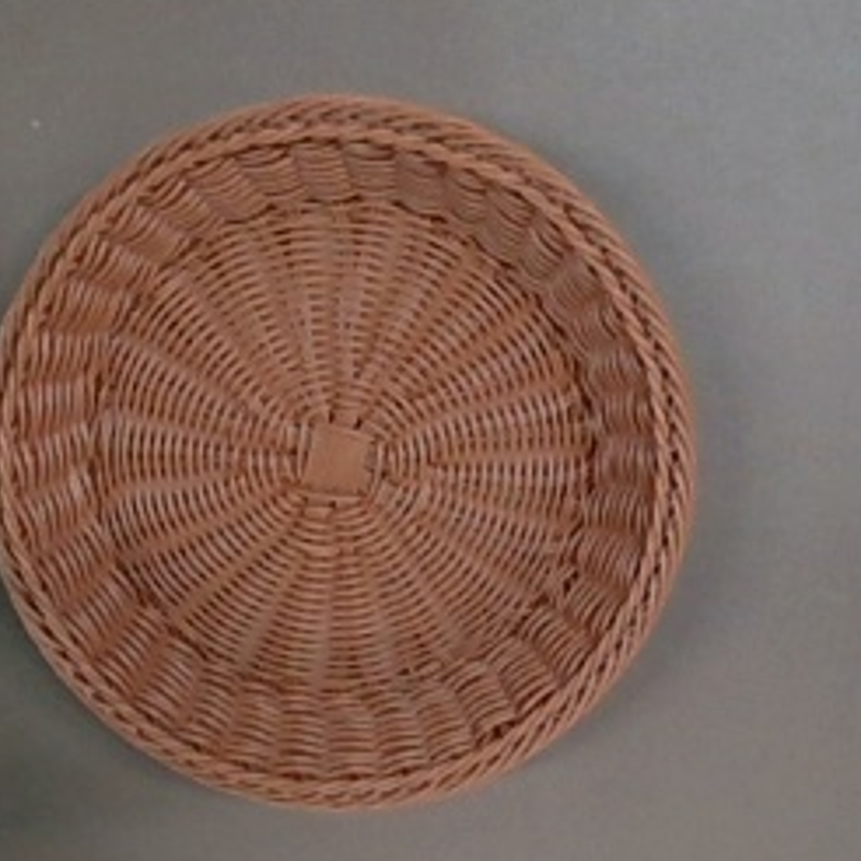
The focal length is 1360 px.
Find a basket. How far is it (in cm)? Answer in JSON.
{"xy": [337, 446], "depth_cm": 59.1}
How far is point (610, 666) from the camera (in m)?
0.569
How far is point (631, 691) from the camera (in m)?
0.629
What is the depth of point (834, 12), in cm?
55.4
